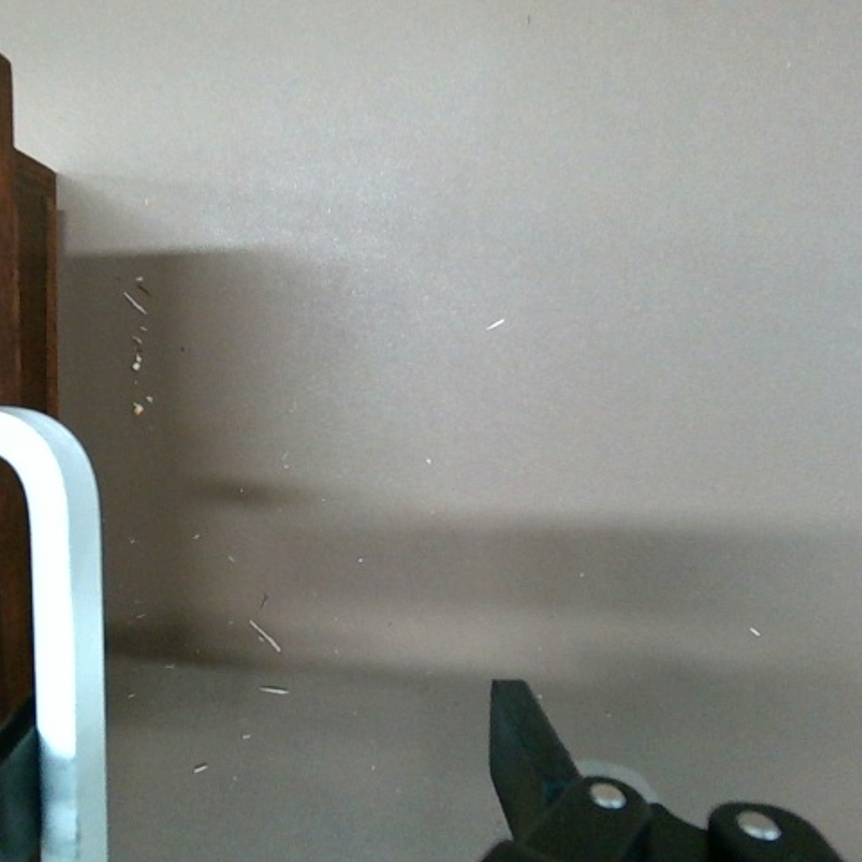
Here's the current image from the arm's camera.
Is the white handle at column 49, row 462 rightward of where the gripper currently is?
No.
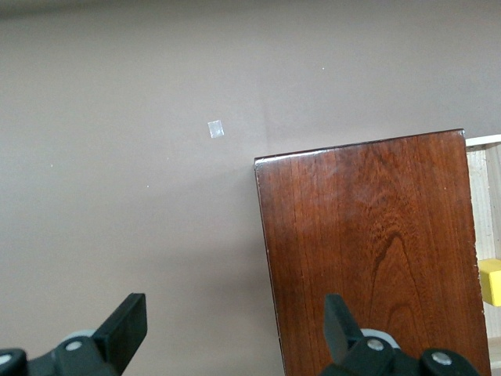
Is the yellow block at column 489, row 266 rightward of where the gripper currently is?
Yes.
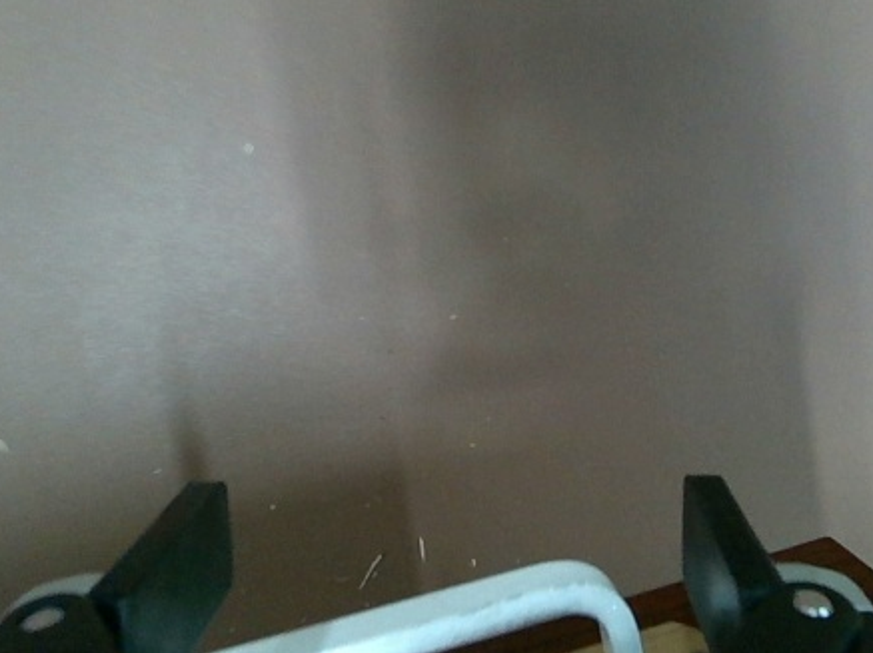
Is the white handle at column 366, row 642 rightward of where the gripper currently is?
No.
